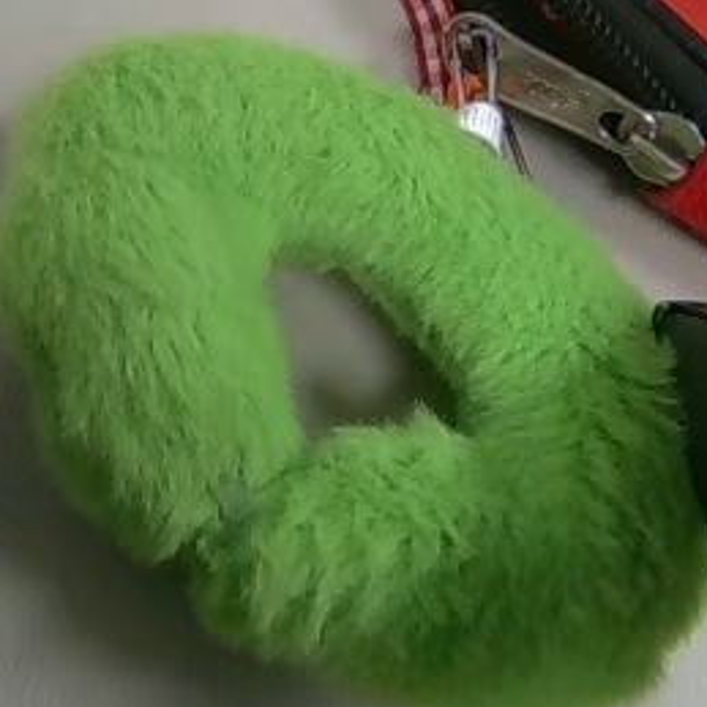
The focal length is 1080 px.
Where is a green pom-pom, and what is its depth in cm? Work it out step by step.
Position in the image: (500, 566)
Opposite edges: (31, 112), (661, 656)
Apparent size = √((661 − 31)² + (656 − 112)²) = 832 px
Actual size ≈ 7.3 cm
Distance = focal length × actual size ÷ apparent size = 1080 × 7.3 ÷ 832 = 9.5 cm
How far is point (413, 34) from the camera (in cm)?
13.9
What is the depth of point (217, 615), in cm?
8.6
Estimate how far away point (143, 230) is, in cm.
9.4
